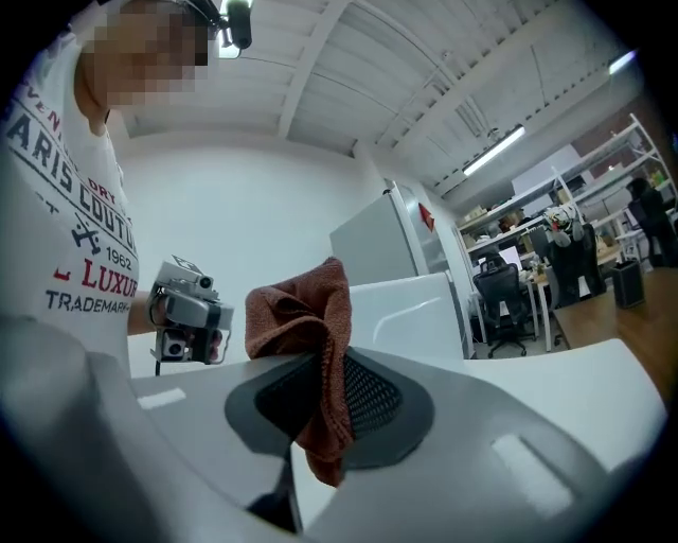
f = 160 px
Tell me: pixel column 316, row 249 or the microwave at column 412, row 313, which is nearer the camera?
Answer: the microwave at column 412, row 313
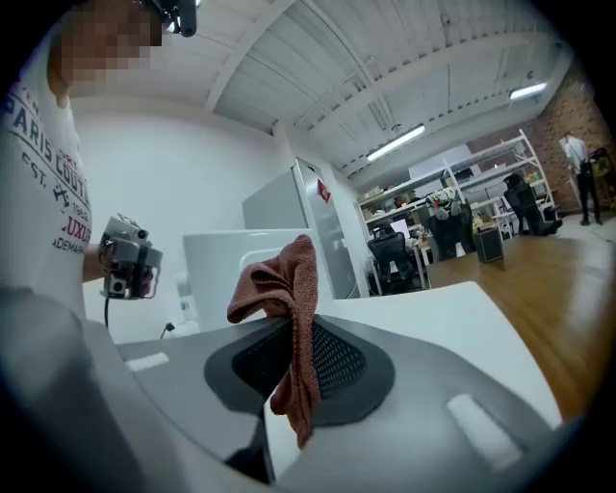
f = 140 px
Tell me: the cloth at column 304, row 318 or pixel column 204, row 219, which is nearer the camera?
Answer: the cloth at column 304, row 318
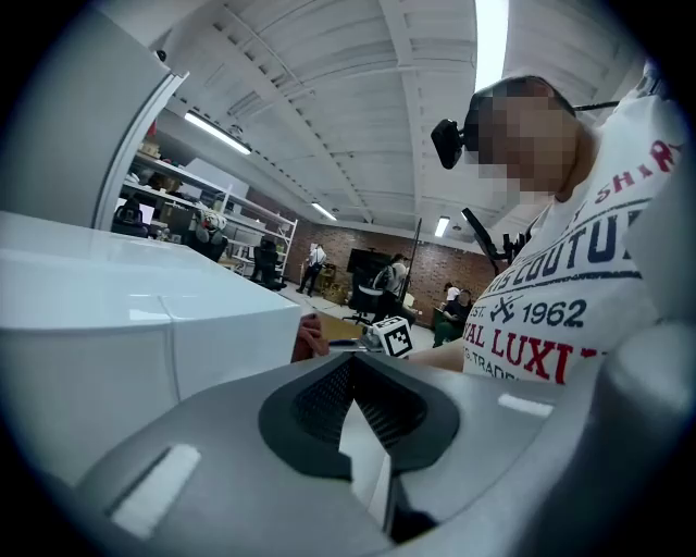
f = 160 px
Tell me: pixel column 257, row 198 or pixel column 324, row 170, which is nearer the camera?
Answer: pixel column 324, row 170
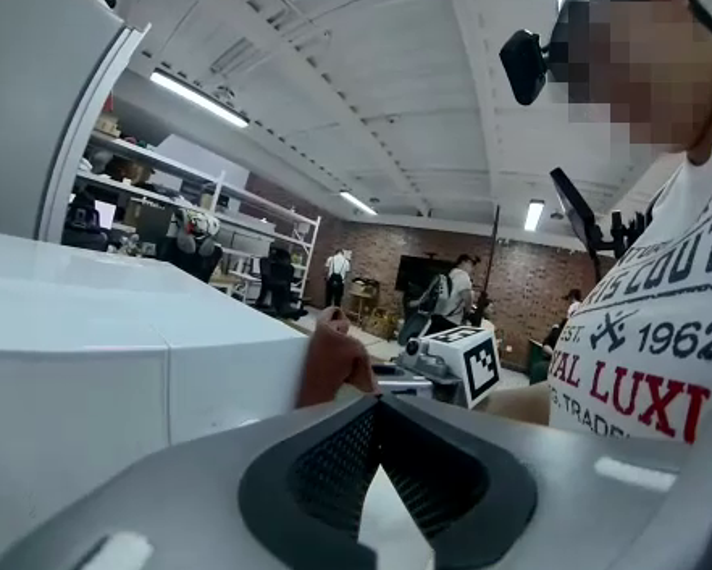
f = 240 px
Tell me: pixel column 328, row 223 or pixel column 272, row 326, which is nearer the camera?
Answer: pixel column 272, row 326
